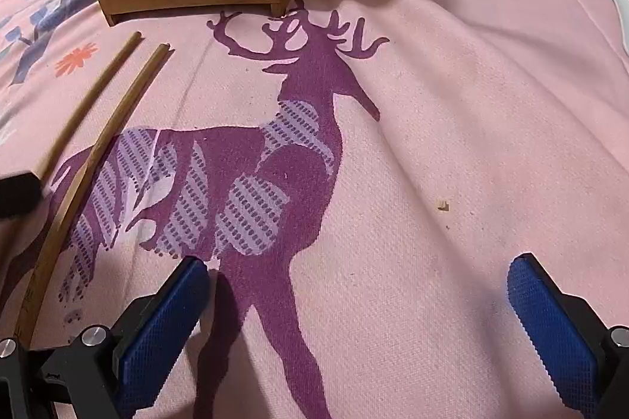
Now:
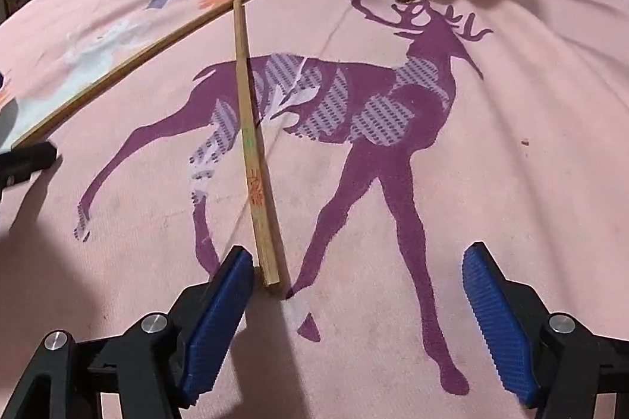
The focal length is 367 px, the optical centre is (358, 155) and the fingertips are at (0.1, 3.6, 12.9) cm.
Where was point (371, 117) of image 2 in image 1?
[237, 213]
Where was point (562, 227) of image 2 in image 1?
[504, 324]
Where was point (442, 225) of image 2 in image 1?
[341, 354]
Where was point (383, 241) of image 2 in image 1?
[272, 388]
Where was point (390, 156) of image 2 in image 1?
[264, 270]
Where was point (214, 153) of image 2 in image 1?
[78, 286]
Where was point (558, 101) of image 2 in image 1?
[482, 128]
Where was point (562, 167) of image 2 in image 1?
[495, 232]
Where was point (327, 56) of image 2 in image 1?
[183, 124]
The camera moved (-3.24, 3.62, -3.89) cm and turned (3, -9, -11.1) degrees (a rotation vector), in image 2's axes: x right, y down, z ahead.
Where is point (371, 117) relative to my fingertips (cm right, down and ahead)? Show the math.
In image 1: (237, 213)
Lens distortion: small
Corrected for the turn = (237, 213) rotated by (-3, 9, 11.1) degrees = (287, 212)
Parallax in y = 212 − 117 = 95 px
Pixels from centre = 212 − 155 = 57 px
Depth = (focal length × move down − pixels from centre × move ahead) / parallax = (367 × 3.62 − 57 × (-3.89)) / 95 = (1328.54 − (-221.73)) / 95 = 1550.27 / 95 = 16.3 cm
Right of the camera = (x − centre x) × depth / focal length = (371 − 358) × 16.3 / 367 = 0.6 cm
Down from the camera = (y − centre y) × depth / focal length = (117 − 155) × 16.3 / 367 = -1.7 cm
Offset = (right, down, depth) − fingertips = (0.6, -1.7, 16.3) − (0.1, 3.6, 12.9) = (0.5, -5.3, 3.4) cm
Between the fingers? no
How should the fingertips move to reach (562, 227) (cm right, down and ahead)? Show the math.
In image 1: (504, 324)
Lens distortion: too large to triangulate
Depth by eye ≈ 12.4 cm
Right of the camera ≈ 7.9 cm
Down from the camera ≈ 2.8 cm
Offset = (right, down, depth) − fingertips = (7.9, 2.8, 12.4) − (0.1, 3.6, 12.9) = (7.8, -0.8, -0.5) cm
Between the fingers? no
